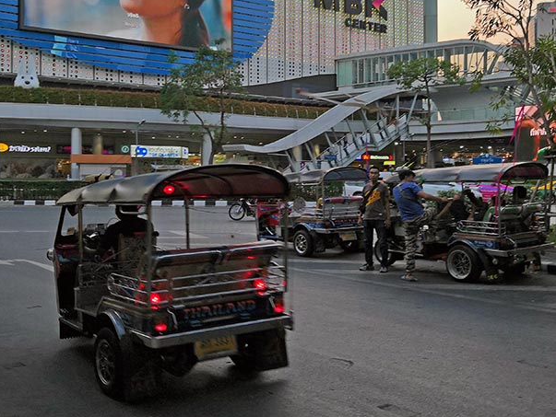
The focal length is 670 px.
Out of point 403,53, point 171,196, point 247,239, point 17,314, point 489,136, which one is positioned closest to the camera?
point 171,196

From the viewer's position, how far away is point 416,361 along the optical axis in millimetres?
6349

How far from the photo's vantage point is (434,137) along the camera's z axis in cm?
5457

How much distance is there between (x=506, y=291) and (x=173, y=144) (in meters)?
55.9

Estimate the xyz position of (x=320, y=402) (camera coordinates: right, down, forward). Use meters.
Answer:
(0.33, 1.49, 5.27)

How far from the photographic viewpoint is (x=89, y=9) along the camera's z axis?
54.5 metres

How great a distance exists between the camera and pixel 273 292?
19.1 ft

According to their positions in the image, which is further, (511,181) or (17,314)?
(511,181)

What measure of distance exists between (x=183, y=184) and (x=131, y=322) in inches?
46.5

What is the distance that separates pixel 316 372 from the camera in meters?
6.06

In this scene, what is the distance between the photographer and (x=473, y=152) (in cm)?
6276

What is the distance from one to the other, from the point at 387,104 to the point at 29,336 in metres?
53.0

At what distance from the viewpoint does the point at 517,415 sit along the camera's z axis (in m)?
4.92

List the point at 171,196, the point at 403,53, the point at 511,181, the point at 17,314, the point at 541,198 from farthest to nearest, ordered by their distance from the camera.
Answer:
the point at 403,53, the point at 541,198, the point at 511,181, the point at 17,314, the point at 171,196

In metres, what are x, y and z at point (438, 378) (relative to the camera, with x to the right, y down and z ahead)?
(1.37, 1.44, 5.81)

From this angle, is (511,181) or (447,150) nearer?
(511,181)

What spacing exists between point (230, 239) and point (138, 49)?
5375 centimetres

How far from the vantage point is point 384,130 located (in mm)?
49401

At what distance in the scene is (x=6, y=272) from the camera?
12.1 meters

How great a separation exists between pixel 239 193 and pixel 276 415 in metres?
1.86

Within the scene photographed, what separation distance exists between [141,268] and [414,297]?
5194mm

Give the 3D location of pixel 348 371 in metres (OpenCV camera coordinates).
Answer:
(0.62, 1.44, 6.07)

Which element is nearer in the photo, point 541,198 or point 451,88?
point 541,198
